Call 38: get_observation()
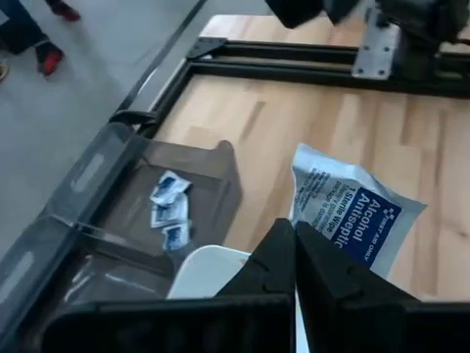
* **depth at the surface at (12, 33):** 262.2 cm
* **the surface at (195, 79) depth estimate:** 57.1 cm
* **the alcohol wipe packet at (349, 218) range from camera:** 10.7 cm
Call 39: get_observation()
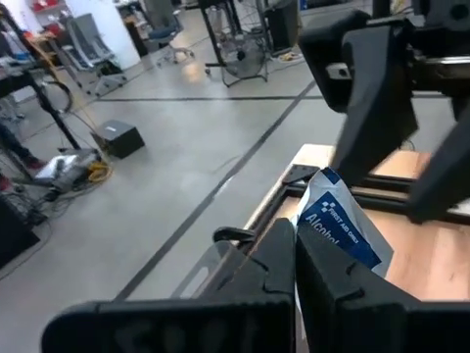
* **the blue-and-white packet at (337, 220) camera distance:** 10.9 cm
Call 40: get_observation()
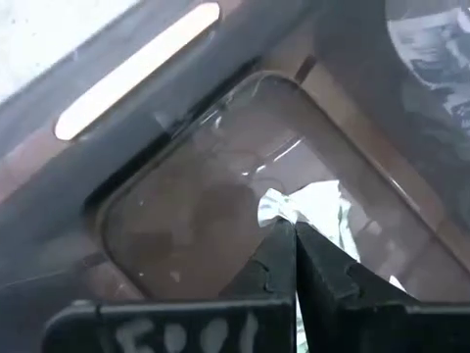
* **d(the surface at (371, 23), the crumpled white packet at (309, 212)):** 10.5 cm
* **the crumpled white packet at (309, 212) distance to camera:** 15.1 cm
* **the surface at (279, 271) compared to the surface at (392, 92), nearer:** The surface at (279, 271)
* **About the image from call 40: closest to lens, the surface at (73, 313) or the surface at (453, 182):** The surface at (73, 313)
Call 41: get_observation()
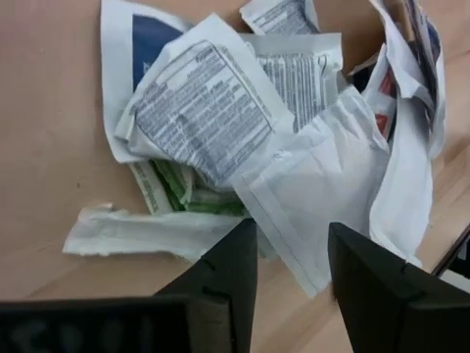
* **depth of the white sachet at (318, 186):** 11.3 cm
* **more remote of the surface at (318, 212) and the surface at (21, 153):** The surface at (318, 212)
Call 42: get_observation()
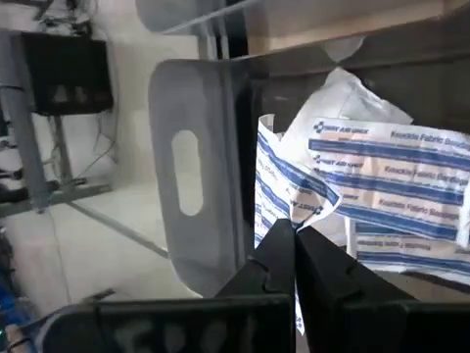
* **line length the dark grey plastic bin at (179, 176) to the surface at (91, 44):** 233.4 cm
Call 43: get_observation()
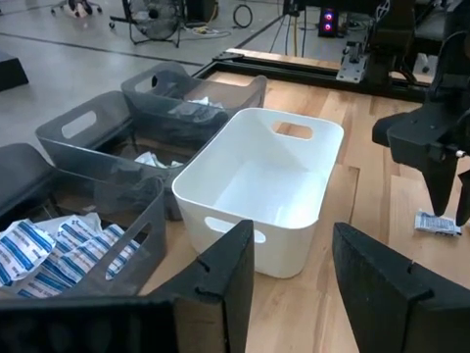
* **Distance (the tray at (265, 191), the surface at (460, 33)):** 26.0 cm
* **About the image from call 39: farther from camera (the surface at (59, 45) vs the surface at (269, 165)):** The surface at (59, 45)
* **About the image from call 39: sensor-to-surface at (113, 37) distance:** 523.1 cm
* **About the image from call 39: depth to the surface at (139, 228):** 220.7 cm
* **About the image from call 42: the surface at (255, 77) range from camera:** 22.6 cm
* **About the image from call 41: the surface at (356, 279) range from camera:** 7.8 cm
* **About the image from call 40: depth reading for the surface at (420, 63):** 15.1 cm
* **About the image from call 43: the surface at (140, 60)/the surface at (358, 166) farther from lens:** The surface at (140, 60)
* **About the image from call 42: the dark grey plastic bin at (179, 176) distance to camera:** 21.3 cm
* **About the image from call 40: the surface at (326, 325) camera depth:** 6.6 cm
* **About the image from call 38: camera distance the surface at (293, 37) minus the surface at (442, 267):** 25.5 cm
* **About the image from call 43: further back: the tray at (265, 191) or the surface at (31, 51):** The surface at (31, 51)
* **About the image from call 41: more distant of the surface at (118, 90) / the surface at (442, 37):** The surface at (442, 37)
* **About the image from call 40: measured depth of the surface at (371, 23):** 16.1 cm
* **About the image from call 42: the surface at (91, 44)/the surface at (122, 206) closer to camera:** The surface at (91, 44)
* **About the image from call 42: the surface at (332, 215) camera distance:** 18.0 cm
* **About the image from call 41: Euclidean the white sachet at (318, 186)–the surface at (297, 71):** 4.1 cm
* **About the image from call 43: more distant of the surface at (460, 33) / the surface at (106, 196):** The surface at (106, 196)
